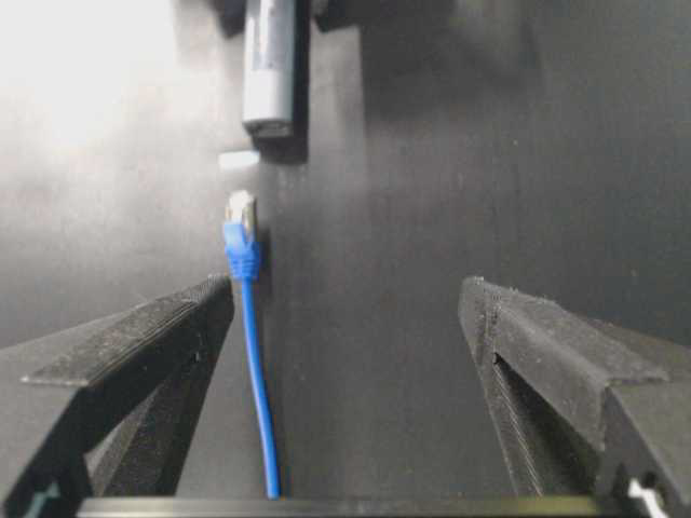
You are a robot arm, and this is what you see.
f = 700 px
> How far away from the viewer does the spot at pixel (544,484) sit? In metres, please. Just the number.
0.120
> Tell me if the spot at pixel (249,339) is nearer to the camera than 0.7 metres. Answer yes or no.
yes
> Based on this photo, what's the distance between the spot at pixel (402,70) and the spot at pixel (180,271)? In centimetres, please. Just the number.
13.9
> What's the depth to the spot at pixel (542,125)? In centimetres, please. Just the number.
32.1
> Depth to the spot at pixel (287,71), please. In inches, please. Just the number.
12.4
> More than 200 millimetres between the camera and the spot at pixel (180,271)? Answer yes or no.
yes
